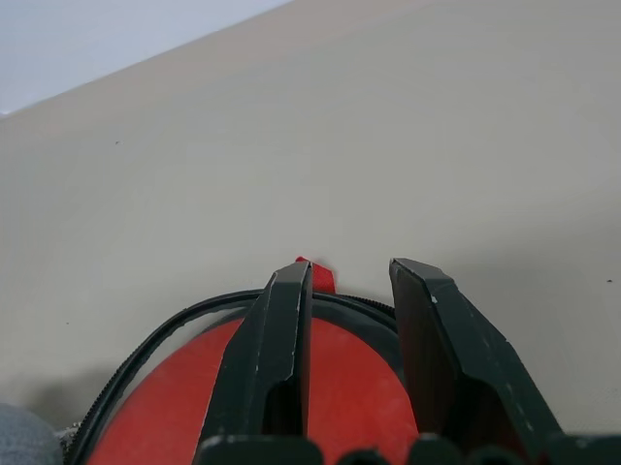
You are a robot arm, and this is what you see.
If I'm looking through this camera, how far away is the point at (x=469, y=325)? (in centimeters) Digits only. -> 6.8
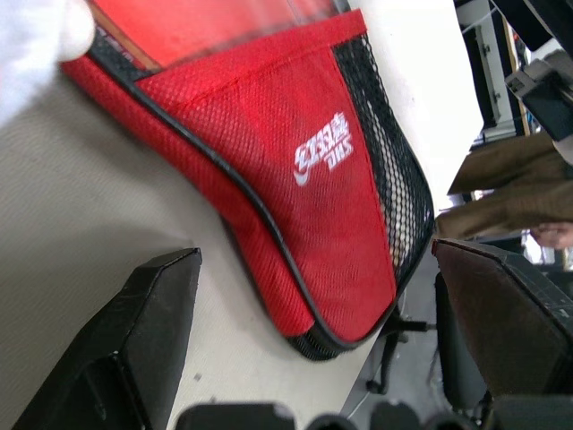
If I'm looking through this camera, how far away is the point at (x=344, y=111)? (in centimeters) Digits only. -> 15.1
